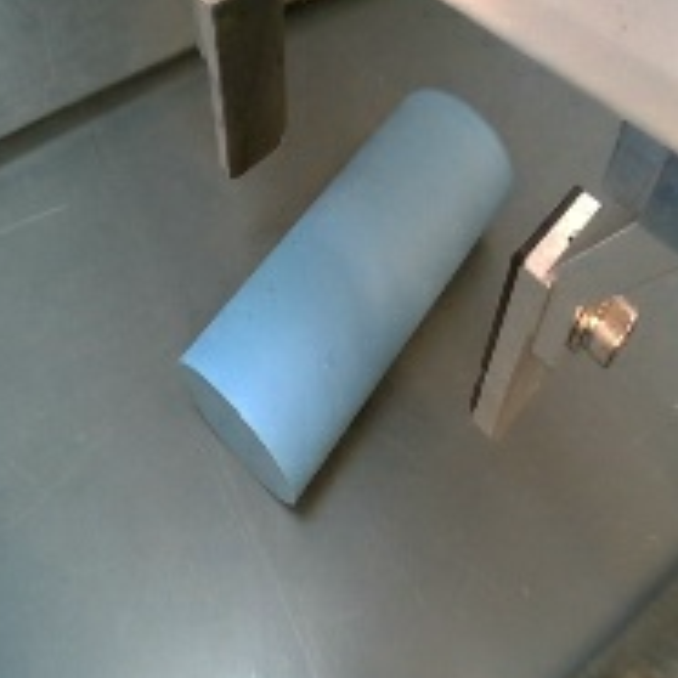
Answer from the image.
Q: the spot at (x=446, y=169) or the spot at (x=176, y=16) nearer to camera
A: the spot at (x=446, y=169)
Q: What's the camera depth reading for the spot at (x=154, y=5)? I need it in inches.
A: about 8.6 inches
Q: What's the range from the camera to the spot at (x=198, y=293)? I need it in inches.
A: about 7.2 inches
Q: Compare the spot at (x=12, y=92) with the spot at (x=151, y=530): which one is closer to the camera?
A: the spot at (x=151, y=530)
